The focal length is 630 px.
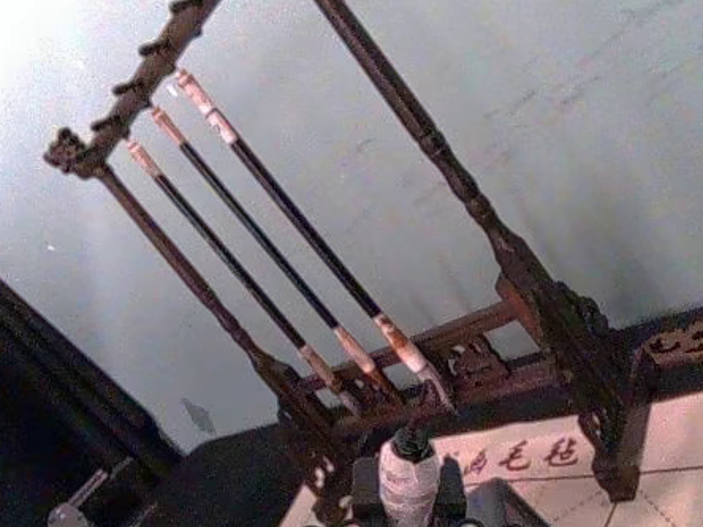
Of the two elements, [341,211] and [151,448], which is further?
[151,448]

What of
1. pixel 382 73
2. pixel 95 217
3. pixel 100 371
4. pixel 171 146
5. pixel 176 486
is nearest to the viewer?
pixel 382 73

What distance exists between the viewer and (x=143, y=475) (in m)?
1.034

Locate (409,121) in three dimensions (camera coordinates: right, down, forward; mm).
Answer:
(29, -71, 310)

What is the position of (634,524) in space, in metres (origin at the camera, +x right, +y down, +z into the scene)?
(0.138, 0.128, 0.295)

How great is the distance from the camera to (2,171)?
816 millimetres

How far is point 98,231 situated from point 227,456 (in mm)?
347

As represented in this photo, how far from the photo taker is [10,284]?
3.365 ft

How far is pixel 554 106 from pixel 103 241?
600 millimetres

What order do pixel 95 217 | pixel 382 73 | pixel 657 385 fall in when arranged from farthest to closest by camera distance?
pixel 95 217 → pixel 657 385 → pixel 382 73

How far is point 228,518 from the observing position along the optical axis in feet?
2.198

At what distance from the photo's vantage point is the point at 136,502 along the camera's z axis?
39.77 inches

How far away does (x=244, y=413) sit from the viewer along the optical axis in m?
0.882

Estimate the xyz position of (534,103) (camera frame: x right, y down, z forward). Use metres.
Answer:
(0.116, -0.101, 0.392)

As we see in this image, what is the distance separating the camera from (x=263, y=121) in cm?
52.4

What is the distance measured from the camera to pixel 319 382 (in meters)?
0.472

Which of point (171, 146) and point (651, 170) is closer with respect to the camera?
point (651, 170)

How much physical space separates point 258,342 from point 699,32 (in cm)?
54.1

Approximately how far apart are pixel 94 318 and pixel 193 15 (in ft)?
2.315

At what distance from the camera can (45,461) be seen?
98.5 centimetres

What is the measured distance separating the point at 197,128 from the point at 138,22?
0.324 feet

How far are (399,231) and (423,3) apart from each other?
7.36 inches

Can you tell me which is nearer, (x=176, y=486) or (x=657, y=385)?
(x=657, y=385)
